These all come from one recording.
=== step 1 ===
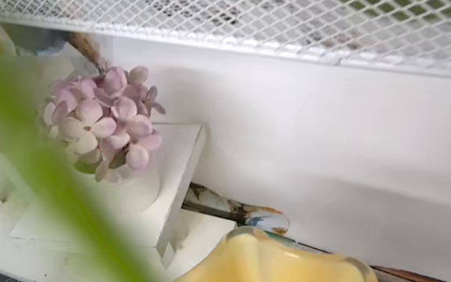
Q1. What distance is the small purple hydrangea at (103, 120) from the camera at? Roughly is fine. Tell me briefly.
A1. Roughly 11 in.

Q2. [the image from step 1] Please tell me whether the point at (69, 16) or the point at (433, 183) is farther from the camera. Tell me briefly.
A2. The point at (433, 183) sits farther back.

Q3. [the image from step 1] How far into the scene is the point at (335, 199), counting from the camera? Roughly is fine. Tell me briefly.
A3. Estimated at 16 in.

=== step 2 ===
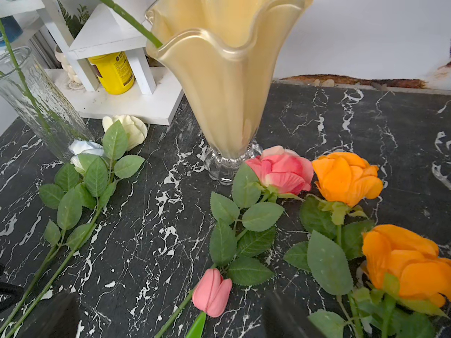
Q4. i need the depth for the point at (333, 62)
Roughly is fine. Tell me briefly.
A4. Looks like 19 in.

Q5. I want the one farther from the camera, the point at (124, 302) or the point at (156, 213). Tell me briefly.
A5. The farther one is the point at (156, 213).

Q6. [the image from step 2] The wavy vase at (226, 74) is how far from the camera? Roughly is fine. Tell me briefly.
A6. Looks like 8 in.

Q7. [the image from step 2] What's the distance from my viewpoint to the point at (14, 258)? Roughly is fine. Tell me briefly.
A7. 13 in, roughly.

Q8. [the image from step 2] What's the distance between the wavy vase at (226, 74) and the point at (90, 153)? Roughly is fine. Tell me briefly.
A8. The distance is about 11 in.

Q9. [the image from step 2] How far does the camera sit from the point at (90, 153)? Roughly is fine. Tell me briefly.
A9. It's 15 in away.

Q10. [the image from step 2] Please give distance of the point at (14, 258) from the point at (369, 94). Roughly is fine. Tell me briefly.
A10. It's about 25 in.

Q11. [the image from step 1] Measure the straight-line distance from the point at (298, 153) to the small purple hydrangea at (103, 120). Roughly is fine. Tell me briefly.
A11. About 8 in.

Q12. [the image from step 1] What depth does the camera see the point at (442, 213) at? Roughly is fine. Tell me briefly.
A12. Roughly 13 in from the viewpoint.

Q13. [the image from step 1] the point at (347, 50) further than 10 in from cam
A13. No

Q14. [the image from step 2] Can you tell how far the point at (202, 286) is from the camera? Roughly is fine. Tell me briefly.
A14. Depth: 11 in.

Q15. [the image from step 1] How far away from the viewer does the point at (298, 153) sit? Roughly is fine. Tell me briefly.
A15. It's roughly 16 in from the lens.

